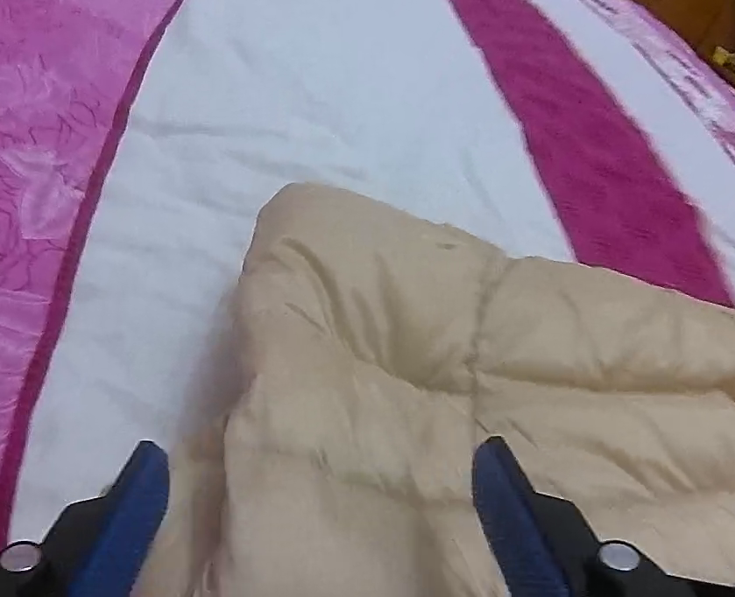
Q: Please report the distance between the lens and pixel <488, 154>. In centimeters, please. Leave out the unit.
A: 36.5
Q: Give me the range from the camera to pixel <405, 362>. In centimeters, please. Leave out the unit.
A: 18.6
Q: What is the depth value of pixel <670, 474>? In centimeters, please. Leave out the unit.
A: 18.7
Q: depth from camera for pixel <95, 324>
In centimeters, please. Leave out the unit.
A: 19.9
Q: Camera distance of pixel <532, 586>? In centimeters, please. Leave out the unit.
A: 7.8
